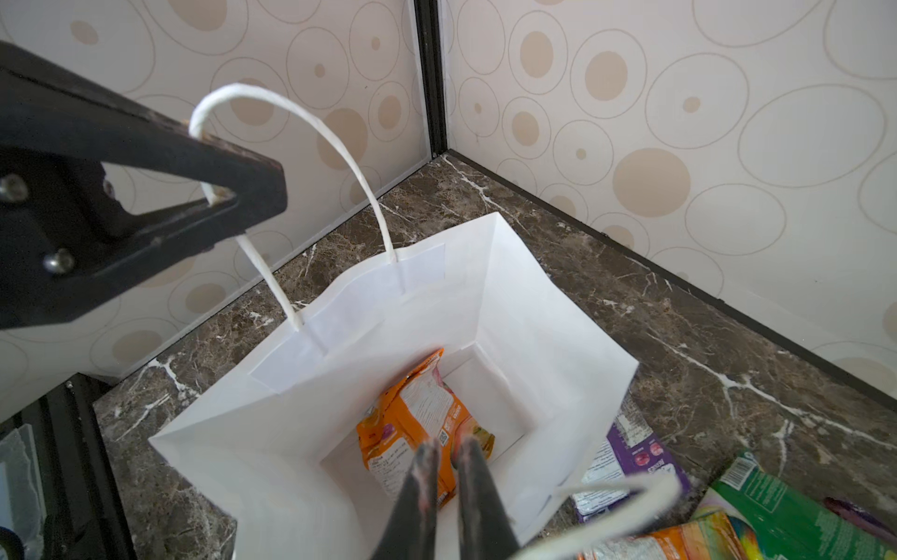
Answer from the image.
> From the camera's view, which side of the purple snack packet located at (633,451) faces away from the orange packet located at (418,411), right or left, so a sideways reach there won't hit the orange packet located at (418,411)?
right
> To close the gap between the purple snack packet located at (633,451) and the orange packet located at (418,411) by moving only the orange packet located at (418,411), which way should the arm slide it in the image, left or right?
right
